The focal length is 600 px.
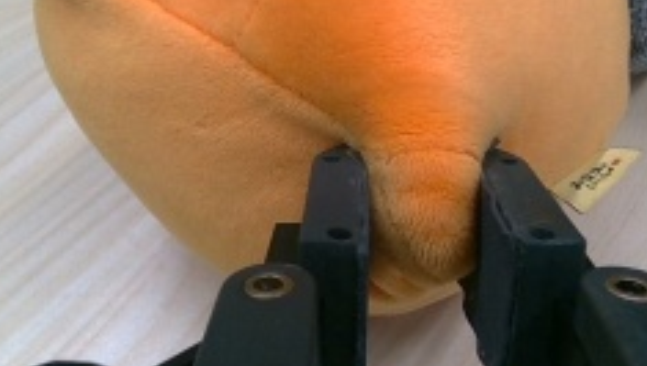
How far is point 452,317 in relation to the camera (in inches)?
6.33

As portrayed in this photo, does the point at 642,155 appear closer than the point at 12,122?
Yes

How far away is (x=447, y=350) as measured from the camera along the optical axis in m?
0.155

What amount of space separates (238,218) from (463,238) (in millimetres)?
43

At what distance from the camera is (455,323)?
6.28 inches

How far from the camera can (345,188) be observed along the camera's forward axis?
0.283 feet

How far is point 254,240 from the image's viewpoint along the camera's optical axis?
114 mm

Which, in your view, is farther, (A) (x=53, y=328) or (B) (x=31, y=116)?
(B) (x=31, y=116)

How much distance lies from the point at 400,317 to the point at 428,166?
0.083m

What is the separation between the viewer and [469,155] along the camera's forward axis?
0.091 m

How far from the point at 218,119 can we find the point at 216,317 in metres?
0.043

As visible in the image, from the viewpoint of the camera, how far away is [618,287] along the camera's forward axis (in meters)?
0.069

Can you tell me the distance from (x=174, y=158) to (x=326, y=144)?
3.0 centimetres

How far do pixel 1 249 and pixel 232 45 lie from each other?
0.119m

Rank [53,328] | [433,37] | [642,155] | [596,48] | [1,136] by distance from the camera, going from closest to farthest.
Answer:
[433,37], [596,48], [53,328], [642,155], [1,136]

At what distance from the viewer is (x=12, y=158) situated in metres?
0.209

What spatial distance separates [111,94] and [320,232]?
53 mm

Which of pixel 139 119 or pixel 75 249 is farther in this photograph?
pixel 75 249

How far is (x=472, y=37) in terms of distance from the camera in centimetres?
9.2

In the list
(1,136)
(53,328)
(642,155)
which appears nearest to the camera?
(53,328)

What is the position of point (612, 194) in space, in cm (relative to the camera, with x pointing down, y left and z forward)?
(0.3, -9.0, 18.1)

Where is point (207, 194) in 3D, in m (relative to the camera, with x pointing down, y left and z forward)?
(0.002, 0.021, 0.112)

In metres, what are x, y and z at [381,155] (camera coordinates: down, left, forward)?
(-0.004, -0.009, 0.092)
